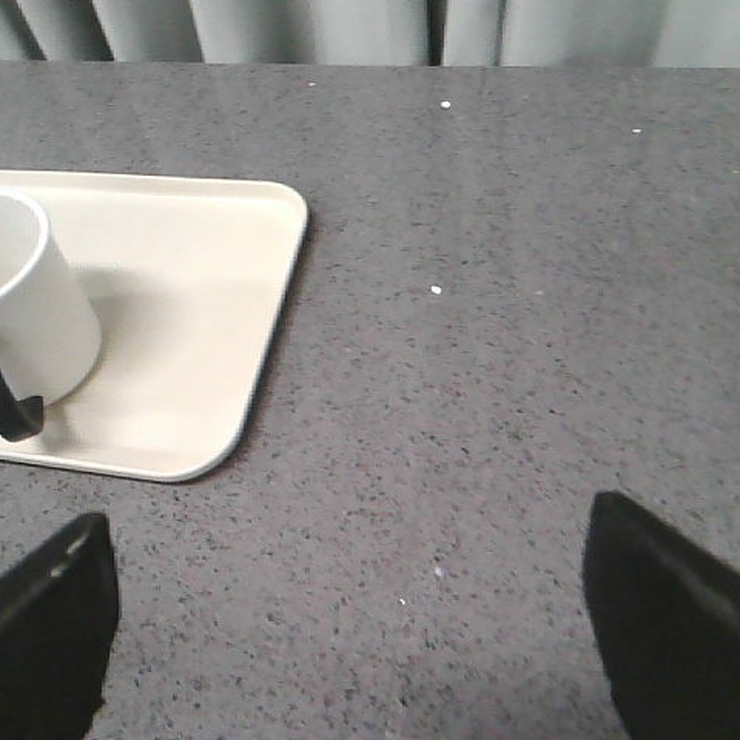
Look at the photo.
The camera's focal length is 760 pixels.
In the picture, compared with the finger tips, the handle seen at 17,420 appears higher.
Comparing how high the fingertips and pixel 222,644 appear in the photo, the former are higher.
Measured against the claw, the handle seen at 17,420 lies left.
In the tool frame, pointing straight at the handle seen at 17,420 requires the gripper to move down.
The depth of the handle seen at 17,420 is 14.0 inches.
